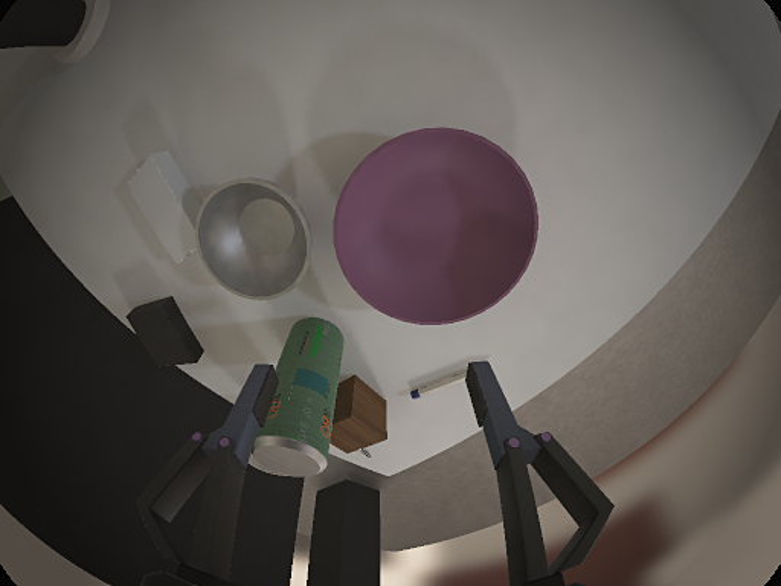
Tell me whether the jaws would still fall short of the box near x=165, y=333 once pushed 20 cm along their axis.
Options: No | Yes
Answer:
No
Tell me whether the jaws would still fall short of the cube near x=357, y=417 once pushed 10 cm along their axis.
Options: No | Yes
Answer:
No
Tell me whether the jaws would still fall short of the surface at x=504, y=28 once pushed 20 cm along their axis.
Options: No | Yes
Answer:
No
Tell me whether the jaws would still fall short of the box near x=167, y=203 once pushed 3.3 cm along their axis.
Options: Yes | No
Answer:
Yes
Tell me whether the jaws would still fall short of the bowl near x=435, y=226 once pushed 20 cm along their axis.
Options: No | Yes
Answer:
No
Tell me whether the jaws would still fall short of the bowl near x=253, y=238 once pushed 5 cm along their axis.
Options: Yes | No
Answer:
Yes
